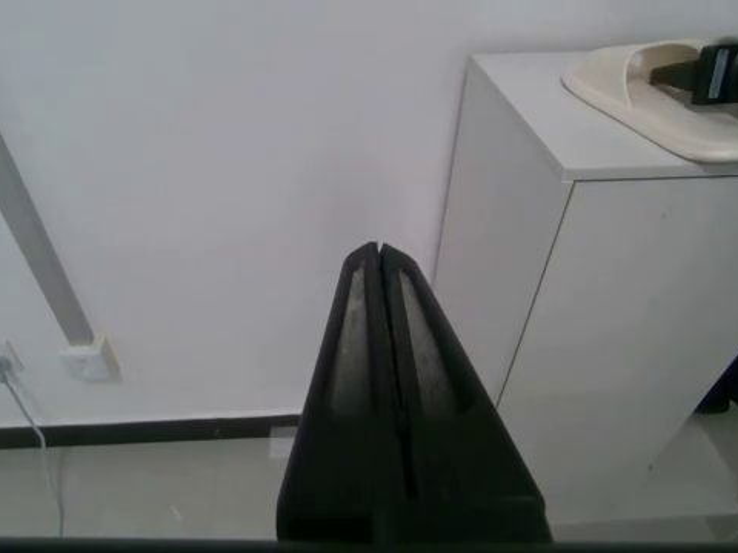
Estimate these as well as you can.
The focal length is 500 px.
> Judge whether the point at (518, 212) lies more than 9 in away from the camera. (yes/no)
yes
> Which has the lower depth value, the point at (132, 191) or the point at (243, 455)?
Pretty sure it's the point at (132, 191).
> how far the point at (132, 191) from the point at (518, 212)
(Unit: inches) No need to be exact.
Close to 18 in.
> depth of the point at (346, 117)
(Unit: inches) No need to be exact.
Depth: 23 in.
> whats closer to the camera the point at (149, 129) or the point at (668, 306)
It looks like the point at (668, 306) is nearer.
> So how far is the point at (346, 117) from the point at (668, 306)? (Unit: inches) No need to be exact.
Just about 15 in.
